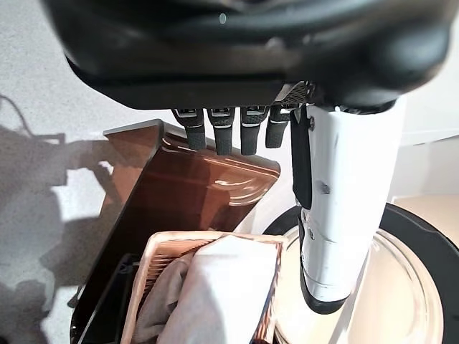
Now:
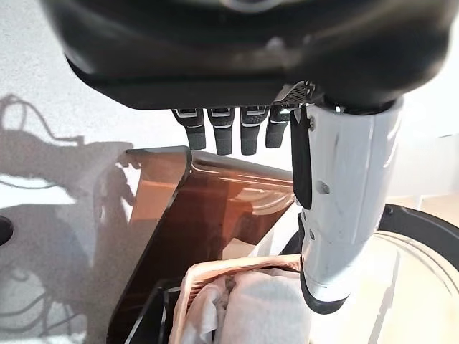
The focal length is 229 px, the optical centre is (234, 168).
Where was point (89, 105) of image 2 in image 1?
[65, 84]
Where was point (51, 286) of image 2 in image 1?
[13, 265]
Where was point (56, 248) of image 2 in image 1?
[21, 226]
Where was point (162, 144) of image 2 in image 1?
hidden
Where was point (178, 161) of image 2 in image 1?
[150, 136]
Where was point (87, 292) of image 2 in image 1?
[52, 274]
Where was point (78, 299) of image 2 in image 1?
[42, 280]
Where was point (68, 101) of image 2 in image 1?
[43, 78]
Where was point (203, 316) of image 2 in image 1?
[165, 287]
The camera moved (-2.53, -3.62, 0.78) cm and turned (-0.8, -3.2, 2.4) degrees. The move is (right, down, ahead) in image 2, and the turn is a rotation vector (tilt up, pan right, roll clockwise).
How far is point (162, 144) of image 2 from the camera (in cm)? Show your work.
Match in image 1: hidden, so can't triangulate
Depth ≈ 63.2 cm
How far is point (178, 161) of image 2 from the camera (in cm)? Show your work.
Match in image 1: (150, 136)
Lens distortion: small
With the camera's turn undone = (150, 136) rotated by (0.8, 3.2, -2.4) degrees = (163, 137)
Parallax in y = 137 - 161 = -24 px
Pixels from centre = 137 - 168 = -31 px
Depth = (focal length × move down - pixels from centre × move ahead) / parallax = (229 × (-3.62) - (-31) × 0.78) / (-24) = (-828.98 - (-24.18)) / (-24) = -804.8 / (-24) = 33.5 cm
